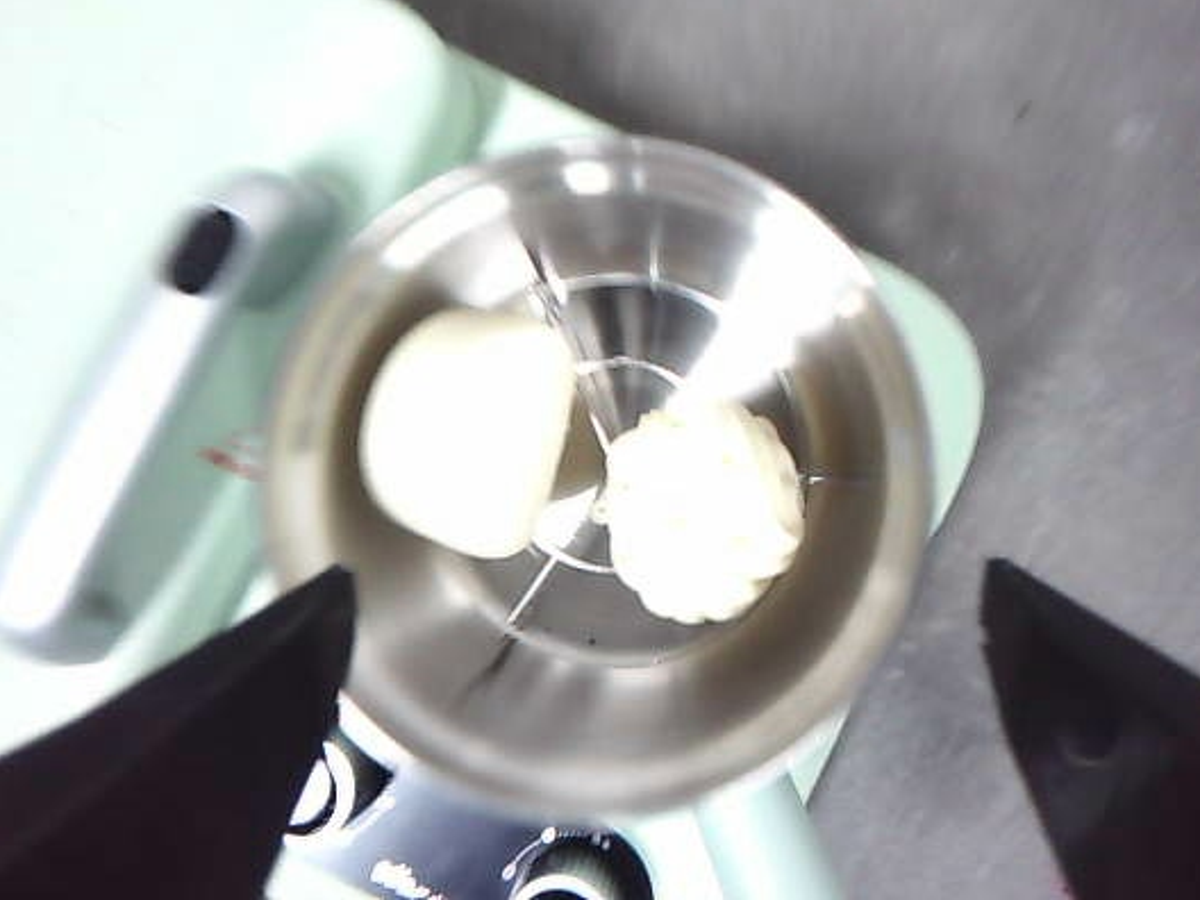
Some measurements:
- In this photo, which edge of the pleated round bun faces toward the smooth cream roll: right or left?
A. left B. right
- A.
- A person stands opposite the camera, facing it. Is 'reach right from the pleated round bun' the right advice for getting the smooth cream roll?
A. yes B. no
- A.
